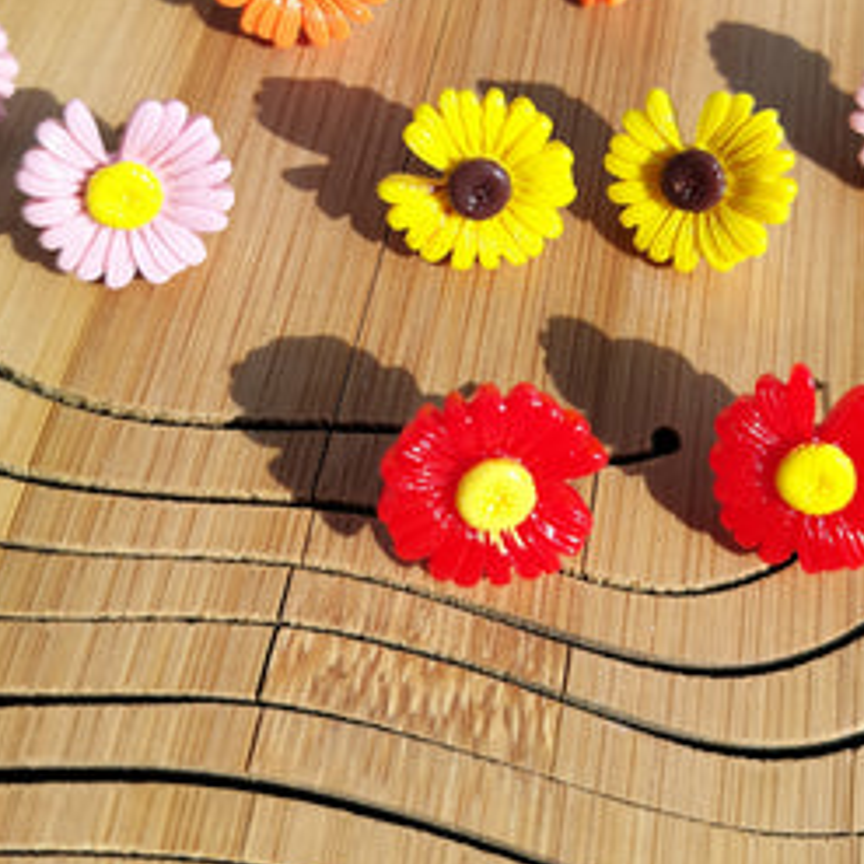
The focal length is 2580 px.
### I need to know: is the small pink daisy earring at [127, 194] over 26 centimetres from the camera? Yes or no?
No

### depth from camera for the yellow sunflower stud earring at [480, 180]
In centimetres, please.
17.4 centimetres

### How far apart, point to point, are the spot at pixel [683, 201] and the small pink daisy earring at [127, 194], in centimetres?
3.8 centimetres

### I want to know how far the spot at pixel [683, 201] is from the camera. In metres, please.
0.176 metres

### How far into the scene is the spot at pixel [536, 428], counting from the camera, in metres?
0.166 metres

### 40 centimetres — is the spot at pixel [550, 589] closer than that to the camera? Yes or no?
Yes

